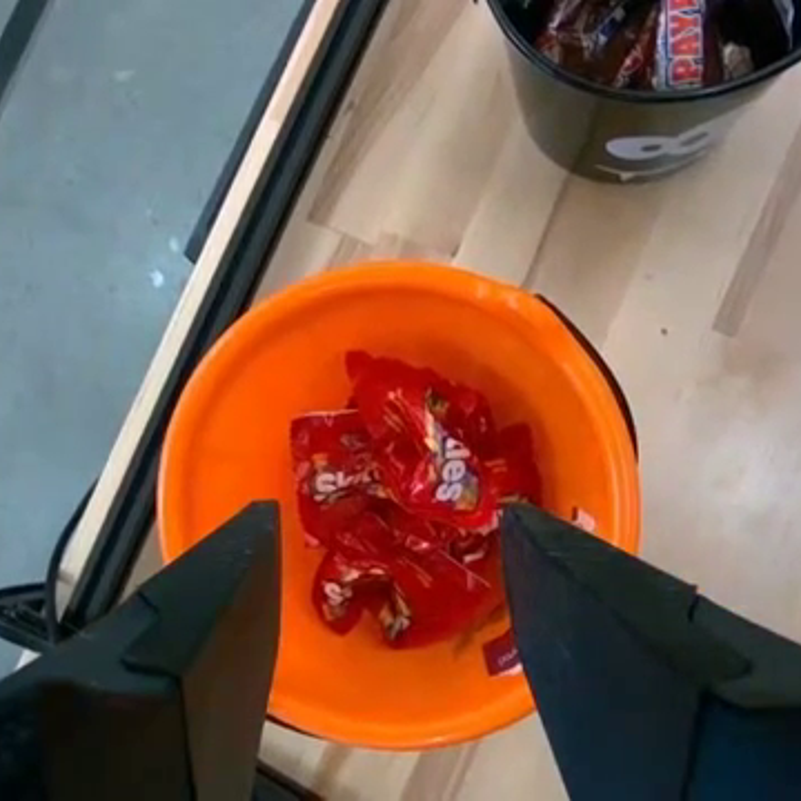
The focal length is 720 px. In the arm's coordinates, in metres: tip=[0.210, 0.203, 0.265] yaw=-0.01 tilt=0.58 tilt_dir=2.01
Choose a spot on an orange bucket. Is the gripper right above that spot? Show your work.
Orange bucket: pixel (374, 697)
Where the gripper would land: (495, 530)
Gap right in the image ≈ -0.039 m
Gap up in the image ≈ -0.059 m
Image right, in the arm's axes = (cos(yaw), sin(yaw)) = (cos(-0.01), sin(-0.01)) = (1.000, -0.010)
Image up, in the arm's axes = (-sin(yaw), cos(yaw)) = (0.010, 1.000)
Move = gap right * image right + gap up * image up = -0.039 * (1.000, -0.010) + (-0.059) * (0.010, 1.000) = (-0.040, -0.059) m
Target = tip + move = (0.210, 0.203) + (-0.040, -0.059) = (0.170, 0.144) m
Distance to move = sqrt((-0.040)^2 + (-0.059)^2) = 0.071 m
Lined up (within 0.02 m)? 0.071 >= 0.02, so no
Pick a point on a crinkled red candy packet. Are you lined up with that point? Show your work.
Crinkled red candy packet: pixel (408, 466)
Where the gripper would land: (495, 530)
Gap right in the image ≈ -0.030 m
Gap up in the image ≈ 0.027 m
Image right, in the arm's axes = (cos(yaw), sin(yaw)) = (cos(-0.01), sin(-0.01)) = (1.000, -0.010)
Image up, in the arm's axes = (-sin(yaw), cos(yaw)) = (0.010, 1.000)
Move = gap right * image right + gap up * image up = -0.030 * (1.000, -0.010) + 0.027 * (0.010, 1.000) = (-0.030, 0.027) m
Target = tip + move = (0.210, 0.203) + (-0.030, 0.027) = (0.180, 0.230) m
Distance to move = sqrt((-0.030)^2 + 0.027^2) = 0.040 m
Lined up (within 0.02 m)? 0.040 >= 0.02, so no
